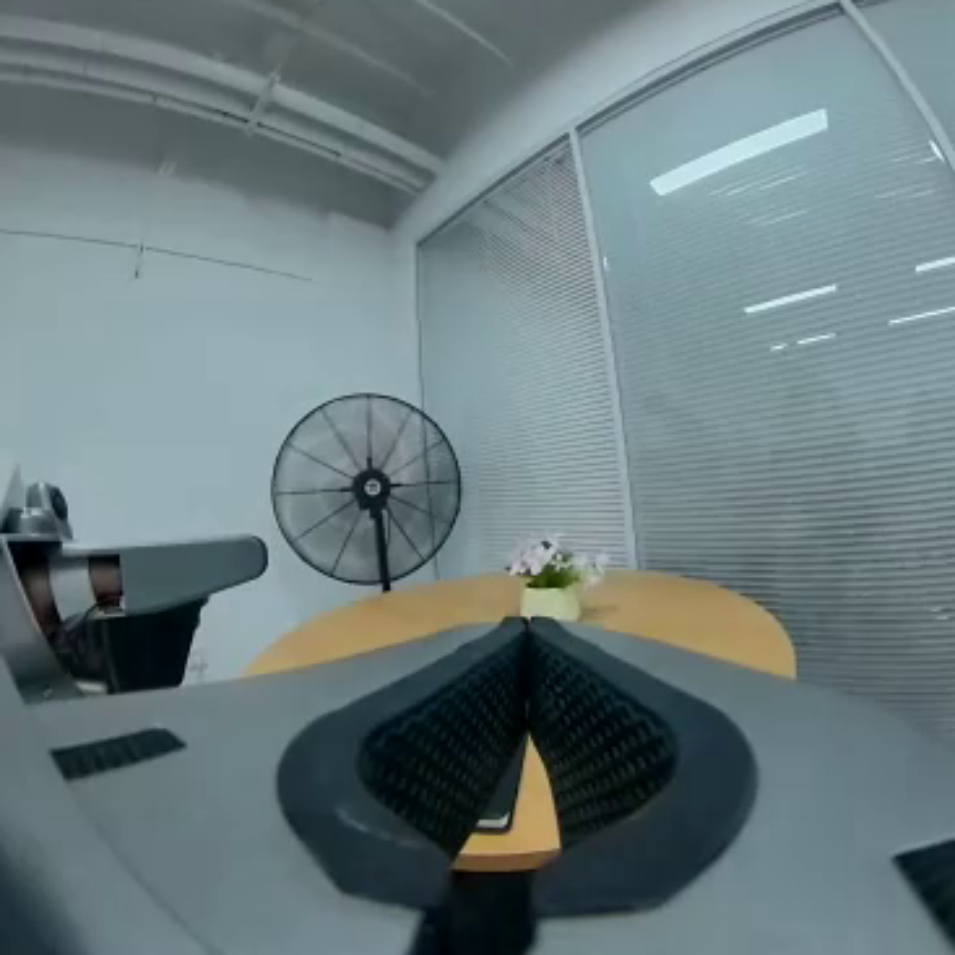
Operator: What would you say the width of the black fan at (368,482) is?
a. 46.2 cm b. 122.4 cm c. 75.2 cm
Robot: c
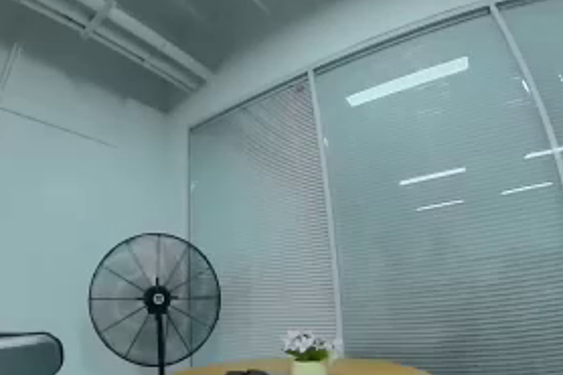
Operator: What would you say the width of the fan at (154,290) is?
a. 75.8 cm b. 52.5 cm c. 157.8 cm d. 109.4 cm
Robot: a
